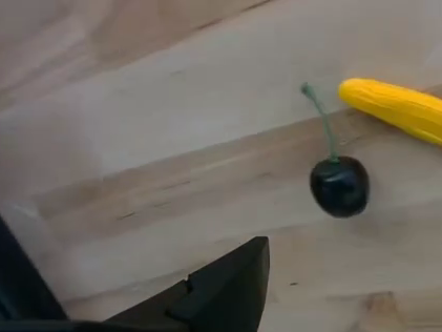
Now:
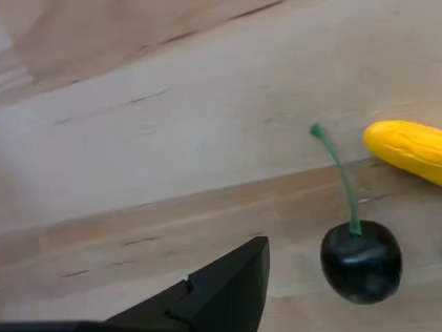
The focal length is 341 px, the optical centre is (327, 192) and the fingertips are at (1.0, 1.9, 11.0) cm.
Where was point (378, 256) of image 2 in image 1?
[350, 176]
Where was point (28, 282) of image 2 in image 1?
[88, 225]
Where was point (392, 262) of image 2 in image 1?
[361, 180]
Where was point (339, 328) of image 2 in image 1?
[331, 251]
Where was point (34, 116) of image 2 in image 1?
[99, 89]
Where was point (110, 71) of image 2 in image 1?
[157, 53]
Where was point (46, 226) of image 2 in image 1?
[104, 176]
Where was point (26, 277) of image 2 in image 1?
[86, 222]
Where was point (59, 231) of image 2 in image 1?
[114, 180]
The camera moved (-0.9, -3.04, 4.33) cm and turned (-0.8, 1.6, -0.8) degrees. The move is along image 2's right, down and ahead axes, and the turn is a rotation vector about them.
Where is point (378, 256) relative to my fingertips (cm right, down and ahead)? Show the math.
In image 1: (350, 176)
Lens distortion: small
Without the rotation = (350, 176) rotated by (0.8, -1.6, 0.8) degrees = (341, 172)
Parallax in y = 172 - 256 = -84 px
Pixels from centre = 172 - 192 = -20 px
Depth = (focal length × move down - pixels from centre × move ahead) / parallax = (341 × (-3.04) - (-20) × 4.33) / (-84) = (-1036.64 - (-86.6)) / (-84) = -950.04 / (-84) = 11.3 cm
Right of the camera = (x - centre x) × depth / focal length = (378 - 327) × 11.3 / 341 = 1.7 cm
Down from the camera = (y - centre y) × depth / focal length = (256 - 192) × 11.3 / 341 = 2.1 cm
From the fingertips = (right, down, depth) - fingertips = (1.7, 2.1, 11.3) - (1.0, 1.9, 11.0) = (0.7, 0.2, 0.3) cm
If I closed now, would that point be between the fingertips? yes
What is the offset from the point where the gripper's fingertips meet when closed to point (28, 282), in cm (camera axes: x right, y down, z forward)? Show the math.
In image 1: (88, 225)
Lens distortion: small
Without the rotation = (88, 225) rotated by (0.8, -1.6, 0.8) degrees = (73, 217)
Parallax in y = 217 - 282 = -65 px
Pixels from centre = 217 - 192 = 25 px
Depth = (focal length × move down - pixels from centre × move ahead) / parallax = (341 × (-3.04) - 25 × 4.33) / (-65) = (-1036.64 - 108.25) / (-65) = -1144.89 / (-65) = 17.6 cm
Right of the camera ≈ -15.6 cm
Down from the camera ≈ 4.7 cm
From the fingertips = (right, down, depth) - fingertips = (-15.6, 4.7, 17.6) - (1.0, 1.9, 11.0) = (-16.6, 2.8, 6.6) cm
If I closed now, would that point be between the fingertips? no
